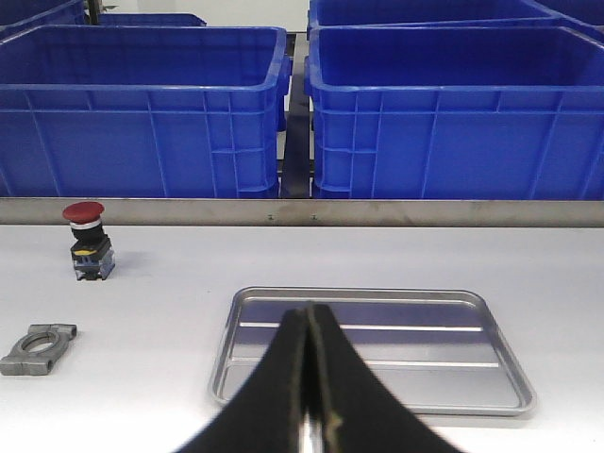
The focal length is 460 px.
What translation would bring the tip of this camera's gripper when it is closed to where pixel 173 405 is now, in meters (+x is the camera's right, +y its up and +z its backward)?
(-0.094, -0.106, -0.224)

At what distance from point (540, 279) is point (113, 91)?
1.664ft

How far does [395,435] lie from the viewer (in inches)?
2.52

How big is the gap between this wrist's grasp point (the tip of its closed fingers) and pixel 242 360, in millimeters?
279

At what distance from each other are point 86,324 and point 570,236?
0.548 m

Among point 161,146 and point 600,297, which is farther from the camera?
point 161,146

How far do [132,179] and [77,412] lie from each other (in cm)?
32.7

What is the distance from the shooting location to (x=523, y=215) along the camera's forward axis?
59.5 cm

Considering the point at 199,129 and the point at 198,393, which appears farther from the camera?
the point at 199,129

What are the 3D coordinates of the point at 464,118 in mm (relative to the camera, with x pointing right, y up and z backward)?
(191, 112, -538)

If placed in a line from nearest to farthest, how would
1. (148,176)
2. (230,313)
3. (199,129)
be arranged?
1. (230,313)
2. (199,129)
3. (148,176)

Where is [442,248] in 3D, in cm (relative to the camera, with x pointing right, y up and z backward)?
(16.7, -3.9, -54.6)

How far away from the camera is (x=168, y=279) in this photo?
49.1cm

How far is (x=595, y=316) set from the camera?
0.430m

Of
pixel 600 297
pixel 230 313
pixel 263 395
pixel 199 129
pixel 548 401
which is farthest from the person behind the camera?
pixel 199 129

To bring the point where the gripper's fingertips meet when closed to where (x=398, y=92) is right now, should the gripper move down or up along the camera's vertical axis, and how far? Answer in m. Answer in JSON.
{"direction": "up", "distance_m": 0.170}

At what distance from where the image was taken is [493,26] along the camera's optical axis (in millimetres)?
775

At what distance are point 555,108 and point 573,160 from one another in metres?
0.078

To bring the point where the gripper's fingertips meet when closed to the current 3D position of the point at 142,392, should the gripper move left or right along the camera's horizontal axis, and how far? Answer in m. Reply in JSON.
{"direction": "left", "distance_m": 0.121}

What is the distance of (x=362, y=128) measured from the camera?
54.9 cm

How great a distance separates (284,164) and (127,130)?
22.1cm

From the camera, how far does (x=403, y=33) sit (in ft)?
2.558

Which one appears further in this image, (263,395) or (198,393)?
(198,393)

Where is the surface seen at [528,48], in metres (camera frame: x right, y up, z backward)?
(0.383, 0.280, -0.786)

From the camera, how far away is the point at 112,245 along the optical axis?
0.561 m

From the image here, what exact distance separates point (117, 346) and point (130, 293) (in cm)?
7.9

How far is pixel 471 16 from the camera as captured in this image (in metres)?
1.052
